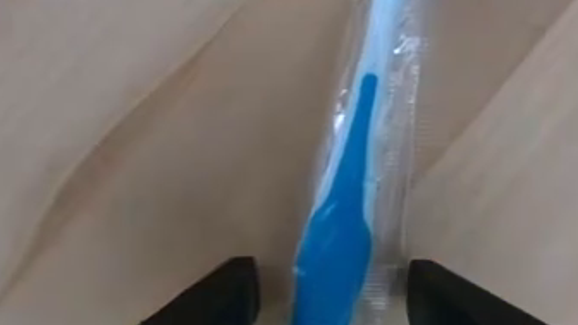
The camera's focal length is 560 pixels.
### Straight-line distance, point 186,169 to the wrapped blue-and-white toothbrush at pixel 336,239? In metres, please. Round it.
0.03 m

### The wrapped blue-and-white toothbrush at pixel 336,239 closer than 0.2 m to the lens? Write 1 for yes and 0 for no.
1

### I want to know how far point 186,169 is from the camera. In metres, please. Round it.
0.09 m

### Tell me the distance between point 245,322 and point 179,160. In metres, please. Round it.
0.03 m

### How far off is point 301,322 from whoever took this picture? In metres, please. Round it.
0.10 m

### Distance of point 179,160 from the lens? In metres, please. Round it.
0.09 m

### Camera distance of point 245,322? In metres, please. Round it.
0.09 m

